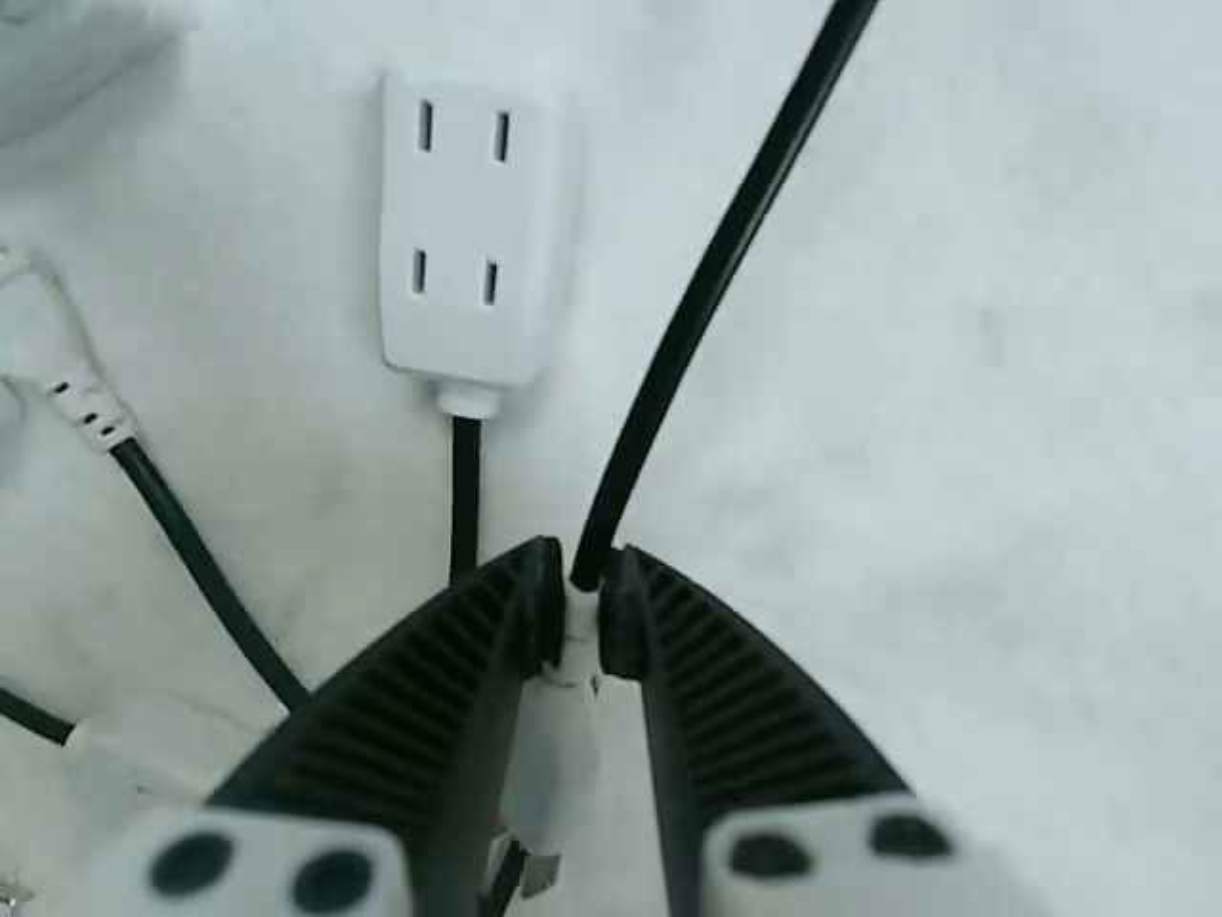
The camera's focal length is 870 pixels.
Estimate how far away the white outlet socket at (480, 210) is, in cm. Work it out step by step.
Real size ≈ 5.9 cm
Endpoints: (474, 419), (484, 85)
Apparent size = √((484 − 474)² + (419 − 85)²) = 334 px
Depth = focal length × real size / apparent size = 870 × 5.9 / 334 = 15.4 cm
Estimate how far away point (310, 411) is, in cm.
17.7
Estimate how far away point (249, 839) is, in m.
0.074
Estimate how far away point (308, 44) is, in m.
0.161
